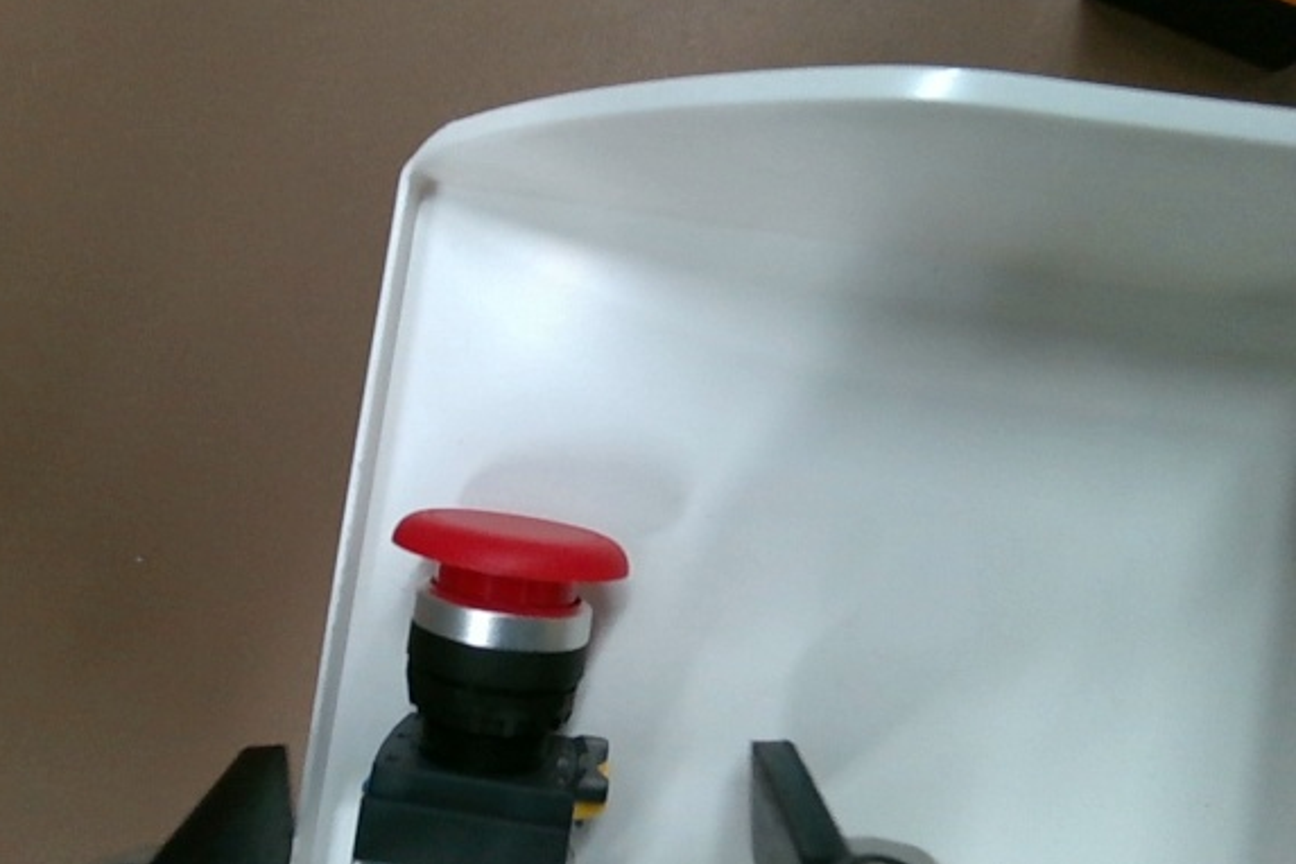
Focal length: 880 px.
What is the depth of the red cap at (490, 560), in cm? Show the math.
Physical size ≈ 3.3 cm
Opposite edges: (401, 546), (611, 579)
Size in pixels = √((611 - 401)² + (579 - 546)²) = 213 px
Depth = focal length × physical size / size in pixels = 880 × 3.3 / 213 = 13.6 cm
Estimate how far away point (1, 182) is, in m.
0.327
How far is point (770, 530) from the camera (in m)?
0.163
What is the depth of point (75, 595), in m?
0.324
